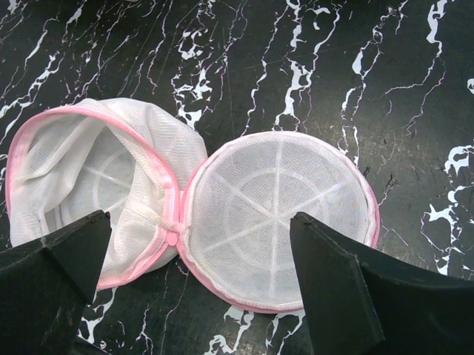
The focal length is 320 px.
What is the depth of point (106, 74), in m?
0.389
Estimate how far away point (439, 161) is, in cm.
27.0
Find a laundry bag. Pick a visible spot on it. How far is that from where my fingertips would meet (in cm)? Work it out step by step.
Where the fingertips would meet: pixel (197, 218), depth ≈ 14.9 cm
Laundry bag: pixel (106, 155), depth ≈ 33.0 cm
Ahead = object depth − fingertip depth = 33.0 − 14.9 = 18.1 cm
Right of the fingertips ≈ -10.4 cm
Down from the fingertips ≈ -4.3 cm
Distance = √(ahead² + right² + down²) = √(18.1² + (-10.4)² + (-4.3)²) = 21.3 cm
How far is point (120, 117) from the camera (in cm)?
27.2
